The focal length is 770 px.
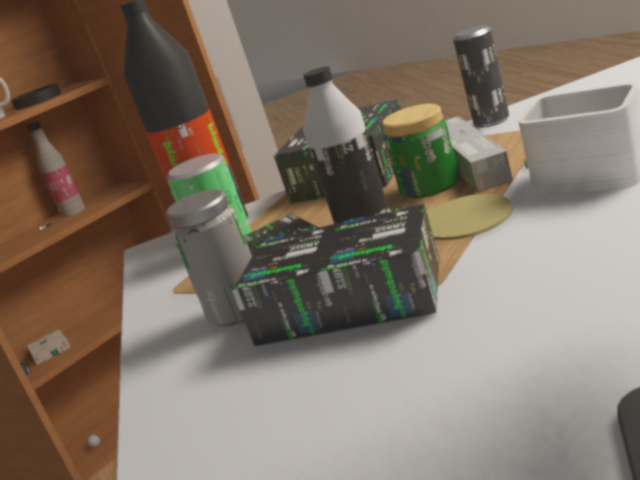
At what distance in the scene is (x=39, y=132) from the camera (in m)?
1.799

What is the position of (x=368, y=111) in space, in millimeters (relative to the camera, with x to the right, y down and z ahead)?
(68, -180, 1079)

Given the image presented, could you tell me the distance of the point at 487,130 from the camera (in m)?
1.083

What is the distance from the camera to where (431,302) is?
25.95 inches

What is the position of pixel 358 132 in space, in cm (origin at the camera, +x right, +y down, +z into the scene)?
(4.1, -11.6, 82.9)

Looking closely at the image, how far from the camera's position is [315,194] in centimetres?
102.9

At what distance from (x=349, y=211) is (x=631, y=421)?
0.443 meters

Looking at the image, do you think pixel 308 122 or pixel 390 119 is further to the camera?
pixel 390 119

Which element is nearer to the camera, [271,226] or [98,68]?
[271,226]

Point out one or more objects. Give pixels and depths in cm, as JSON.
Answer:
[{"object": "box", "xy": [478, 156], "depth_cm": 87.5}]

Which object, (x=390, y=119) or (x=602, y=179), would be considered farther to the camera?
(x=390, y=119)

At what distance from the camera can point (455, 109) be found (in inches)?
148.50

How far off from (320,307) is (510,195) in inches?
11.48

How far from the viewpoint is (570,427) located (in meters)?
0.487

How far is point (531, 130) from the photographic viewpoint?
79.6cm

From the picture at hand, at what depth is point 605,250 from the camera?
67.6 cm

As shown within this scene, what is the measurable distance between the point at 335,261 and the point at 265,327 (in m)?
0.090

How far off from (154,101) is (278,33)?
5.035m
